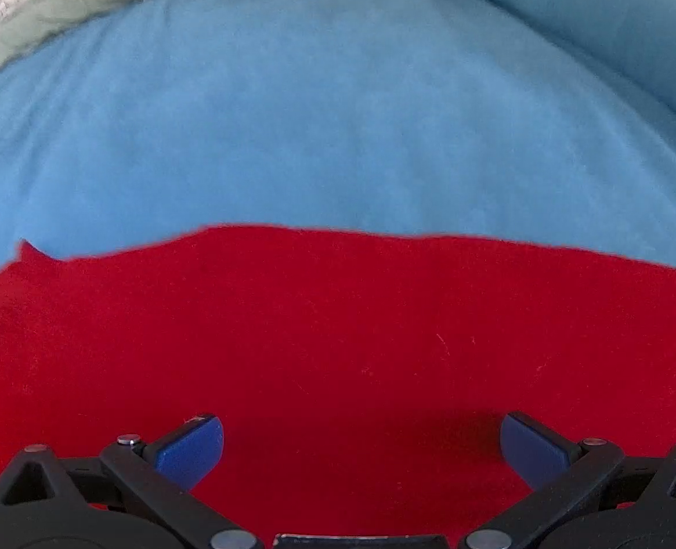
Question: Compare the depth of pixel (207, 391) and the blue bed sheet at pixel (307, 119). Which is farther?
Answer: The blue bed sheet at pixel (307, 119)

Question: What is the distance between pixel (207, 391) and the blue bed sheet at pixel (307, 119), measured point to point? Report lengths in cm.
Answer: 19.3 centimetres

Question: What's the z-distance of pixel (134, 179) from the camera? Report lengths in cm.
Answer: 26.4 centimetres

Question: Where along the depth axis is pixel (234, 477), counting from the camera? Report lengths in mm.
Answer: 141 millimetres

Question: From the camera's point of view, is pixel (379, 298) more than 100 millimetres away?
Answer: Yes

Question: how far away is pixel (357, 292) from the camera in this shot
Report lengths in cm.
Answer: 17.7 centimetres

